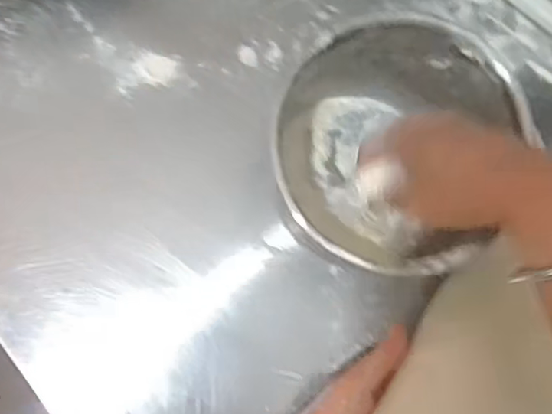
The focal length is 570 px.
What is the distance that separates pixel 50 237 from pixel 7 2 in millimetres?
184

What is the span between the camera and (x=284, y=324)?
442mm

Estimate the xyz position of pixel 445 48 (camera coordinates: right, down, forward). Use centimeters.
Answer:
(10.4, -9.6, 38.9)

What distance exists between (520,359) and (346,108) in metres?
0.223

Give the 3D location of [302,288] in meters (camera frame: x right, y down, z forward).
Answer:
(0.020, 0.066, 0.448)

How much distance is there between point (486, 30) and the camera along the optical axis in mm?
503

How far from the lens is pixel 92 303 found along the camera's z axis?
1.383 ft

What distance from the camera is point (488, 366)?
393mm

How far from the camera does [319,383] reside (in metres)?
0.431

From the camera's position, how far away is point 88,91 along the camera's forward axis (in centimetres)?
44.9

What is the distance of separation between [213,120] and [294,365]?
7.87 inches

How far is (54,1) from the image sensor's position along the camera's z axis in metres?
0.461

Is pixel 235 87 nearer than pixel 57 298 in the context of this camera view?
No

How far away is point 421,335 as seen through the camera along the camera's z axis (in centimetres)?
40.7

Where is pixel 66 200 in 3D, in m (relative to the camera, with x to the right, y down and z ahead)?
(-0.160, -0.004, 0.430)

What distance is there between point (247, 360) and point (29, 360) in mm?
164

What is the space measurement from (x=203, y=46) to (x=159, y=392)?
0.887 feet

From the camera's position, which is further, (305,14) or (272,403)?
(305,14)

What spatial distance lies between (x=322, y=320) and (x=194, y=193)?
14.1 centimetres

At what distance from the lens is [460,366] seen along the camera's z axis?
39.5 centimetres
